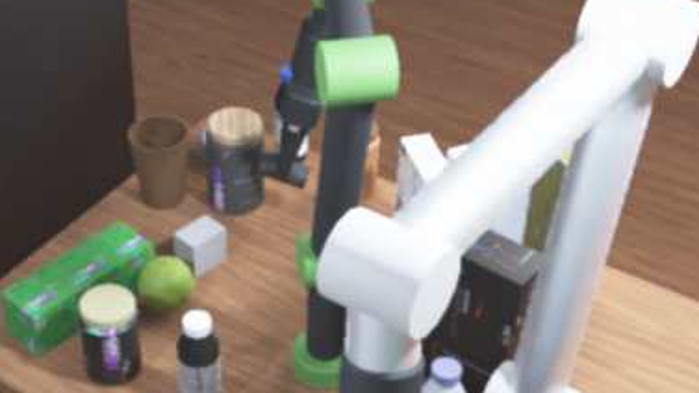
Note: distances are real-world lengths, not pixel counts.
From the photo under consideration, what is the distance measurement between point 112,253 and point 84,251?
0.037 metres

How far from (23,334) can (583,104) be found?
2.601ft

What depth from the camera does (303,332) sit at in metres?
1.519

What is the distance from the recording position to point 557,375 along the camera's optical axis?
126.0cm

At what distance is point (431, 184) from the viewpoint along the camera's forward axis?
97.8cm

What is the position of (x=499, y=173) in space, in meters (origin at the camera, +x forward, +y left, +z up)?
(0.983, -0.114, 0.018)

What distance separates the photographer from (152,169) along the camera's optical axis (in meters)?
1.689

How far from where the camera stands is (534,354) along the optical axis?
1254 mm

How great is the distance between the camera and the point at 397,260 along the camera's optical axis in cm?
91.1

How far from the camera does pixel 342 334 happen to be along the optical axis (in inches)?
57.68

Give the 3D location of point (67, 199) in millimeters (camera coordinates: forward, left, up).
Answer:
(1976, 455, -4)

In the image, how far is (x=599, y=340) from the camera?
5.188 feet

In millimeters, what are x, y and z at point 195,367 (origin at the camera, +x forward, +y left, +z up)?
(1400, 174, -195)

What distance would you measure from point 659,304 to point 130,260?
67.1 centimetres

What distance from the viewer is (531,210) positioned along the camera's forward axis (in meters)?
1.626
